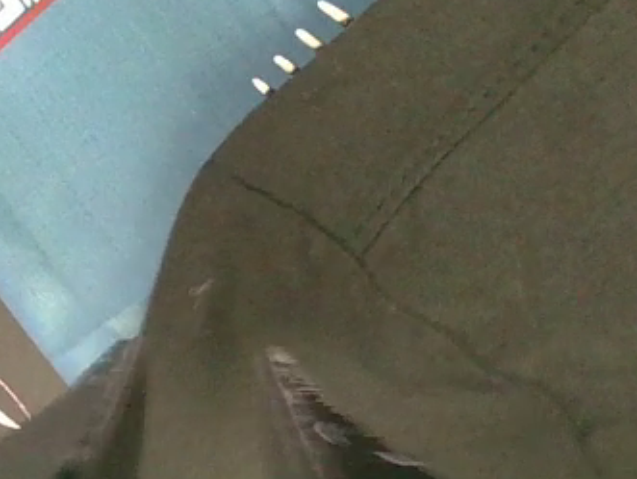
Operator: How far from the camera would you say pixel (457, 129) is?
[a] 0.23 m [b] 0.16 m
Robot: [b] 0.16 m
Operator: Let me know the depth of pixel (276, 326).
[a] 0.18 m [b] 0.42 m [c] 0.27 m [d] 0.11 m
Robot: [a] 0.18 m
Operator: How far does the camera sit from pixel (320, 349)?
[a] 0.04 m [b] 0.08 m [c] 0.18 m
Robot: [c] 0.18 m
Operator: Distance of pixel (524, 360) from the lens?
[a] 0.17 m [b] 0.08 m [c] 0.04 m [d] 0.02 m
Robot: [a] 0.17 m
